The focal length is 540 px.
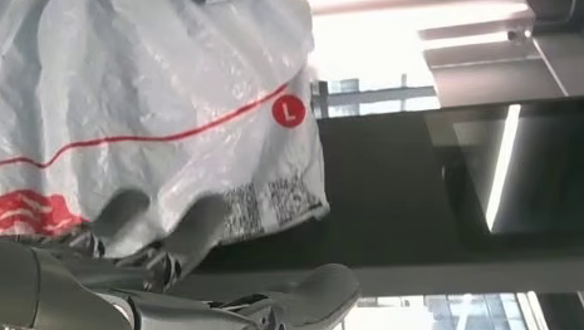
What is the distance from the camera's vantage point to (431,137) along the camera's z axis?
43.3 centimetres

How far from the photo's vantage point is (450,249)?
367mm

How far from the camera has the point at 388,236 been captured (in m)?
0.376

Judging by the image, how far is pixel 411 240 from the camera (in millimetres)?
373

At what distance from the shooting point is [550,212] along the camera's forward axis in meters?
0.380

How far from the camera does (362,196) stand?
0.400m

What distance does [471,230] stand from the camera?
375 mm

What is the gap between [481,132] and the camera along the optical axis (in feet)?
1.420

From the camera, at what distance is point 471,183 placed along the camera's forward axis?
1.312ft
